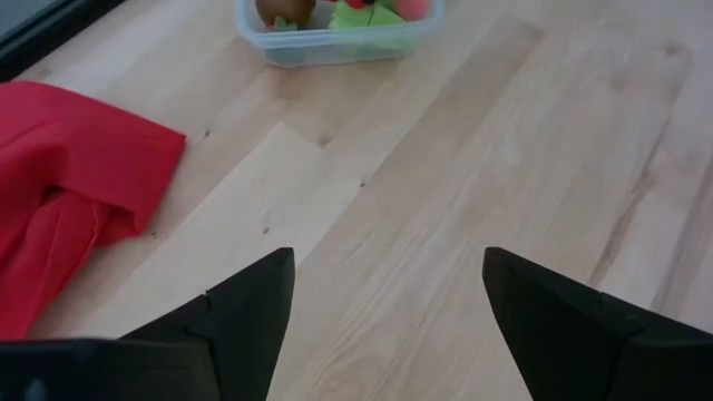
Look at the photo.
What do the fingertips have to move, sideways, up/down and forward/back, to reach the cloth seen at x=90, y=157 in centimetres? Round it.
19 centimetres to the left, 0 centimetres up, 14 centimetres forward.

from the fingertips, is the container seen at x=320, y=45 under 50 centimetres away
(Y/N)
Y.

